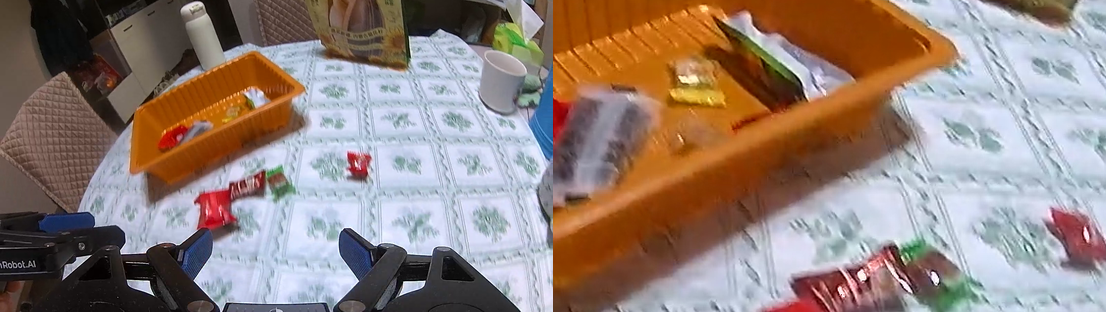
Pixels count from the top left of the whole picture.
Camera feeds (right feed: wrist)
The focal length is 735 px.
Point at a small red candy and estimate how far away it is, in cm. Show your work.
Pixel: (1082, 237)
Edge pixels: (1062, 207), (1095, 268)
Apparent size = √((1095 − 1062)² + (268 − 207)²) = 69 px
Real size ≈ 3.9 cm
Depth = focal length × real size ÷ apparent size = 735 × 3.9 ÷ 69 = 41.5 cm
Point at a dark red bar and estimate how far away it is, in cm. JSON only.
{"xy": [856, 284], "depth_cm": 33.2}
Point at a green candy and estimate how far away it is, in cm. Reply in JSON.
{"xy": [944, 277], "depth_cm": 34.8}
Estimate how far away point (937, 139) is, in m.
0.439
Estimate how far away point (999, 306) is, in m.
0.362
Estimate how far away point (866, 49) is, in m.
0.423
